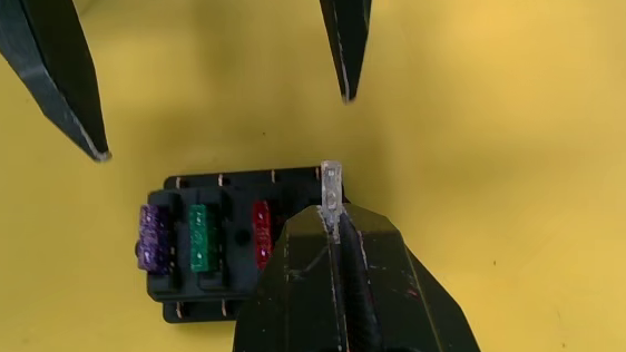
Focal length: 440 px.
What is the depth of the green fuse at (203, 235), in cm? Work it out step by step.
Physical size ≈ 1.9 cm
Endpoints: (202, 204), (205, 270)
Size in pixels = √((205 - 202)² + (270 - 204)²) = 66 px
Distance from the camera = focal length · physical size / size in pixels = 440 · 1.9 / 66 = 12.7 cm
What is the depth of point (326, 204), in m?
0.10
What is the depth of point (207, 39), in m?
0.17
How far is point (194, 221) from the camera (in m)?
0.13
